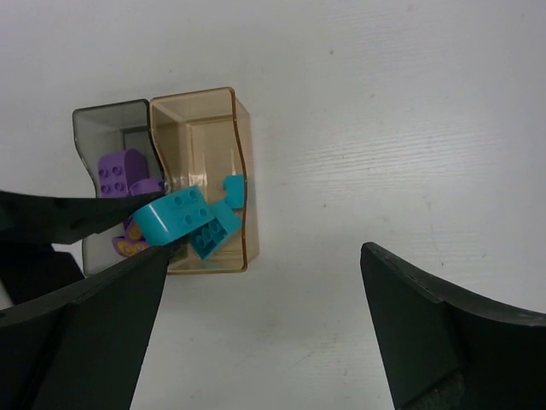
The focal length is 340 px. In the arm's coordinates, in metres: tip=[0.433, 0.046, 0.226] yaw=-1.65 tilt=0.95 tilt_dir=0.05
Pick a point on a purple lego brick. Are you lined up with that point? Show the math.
Purple lego brick: pixel (122, 168)
Going straight down, the gripper lands at: (305, 237)
Offset right in the image ≈ -0.172 m
Offset up in the image ≈ 0.071 m
Image right, in the arm's axes = (cos(yaw), sin(yaw)) = (cos(-1.65), sin(-1.65)) = (-0.079, -0.997)
Image up, in the arm's axes = (-sin(yaw), cos(yaw)) = (0.997, -0.079)
Move = offset right × image right + offset up × image up = -0.172 × (-0.079, -0.997) + 0.071 × (0.997, -0.079) = (0.084, 0.166) m
Goal = tip + move = (0.433, 0.046) + (0.084, 0.166) = (0.517, 0.212) m
Length of the move = √(0.084² + 0.166²) = 0.186 m
Lined up (within 0.02 m)? 0.186 ≥ 0.02, so no
